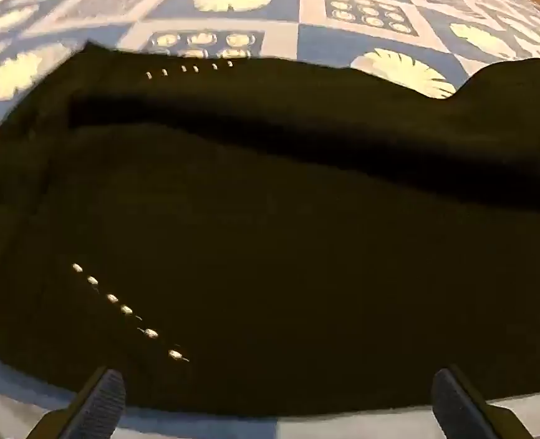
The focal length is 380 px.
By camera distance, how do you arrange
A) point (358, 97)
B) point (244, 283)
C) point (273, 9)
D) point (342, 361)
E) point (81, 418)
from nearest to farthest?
point (81, 418), point (342, 361), point (244, 283), point (358, 97), point (273, 9)

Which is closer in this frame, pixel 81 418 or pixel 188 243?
pixel 81 418

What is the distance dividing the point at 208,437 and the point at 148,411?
3.3cm

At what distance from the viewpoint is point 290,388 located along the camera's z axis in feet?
0.572

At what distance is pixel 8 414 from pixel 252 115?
0.854 ft

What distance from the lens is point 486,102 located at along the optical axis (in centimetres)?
28.0

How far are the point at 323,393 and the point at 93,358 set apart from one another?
122 millimetres

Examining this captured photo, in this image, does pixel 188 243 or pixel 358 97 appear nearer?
pixel 188 243

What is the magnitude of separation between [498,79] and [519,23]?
0.615 metres

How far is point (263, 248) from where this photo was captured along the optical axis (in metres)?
0.226

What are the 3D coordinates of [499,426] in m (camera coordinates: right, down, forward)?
(0.055, 0.048, 0.069)

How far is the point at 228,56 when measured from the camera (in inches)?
16.08

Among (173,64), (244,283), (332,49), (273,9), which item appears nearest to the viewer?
(244,283)

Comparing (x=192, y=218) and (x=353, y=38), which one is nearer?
(x=192, y=218)

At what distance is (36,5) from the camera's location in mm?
671

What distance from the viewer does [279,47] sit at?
16.81 inches

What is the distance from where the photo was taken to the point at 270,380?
17.7 centimetres

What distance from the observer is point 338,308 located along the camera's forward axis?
20.2 cm

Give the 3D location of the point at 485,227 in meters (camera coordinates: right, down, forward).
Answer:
(0.153, 0.002, 0.242)

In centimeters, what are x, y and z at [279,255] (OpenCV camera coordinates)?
(0.5, 2.1, 22.3)

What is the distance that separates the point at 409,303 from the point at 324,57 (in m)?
0.314

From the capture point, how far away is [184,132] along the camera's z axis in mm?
288

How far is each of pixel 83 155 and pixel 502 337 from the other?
1.049ft
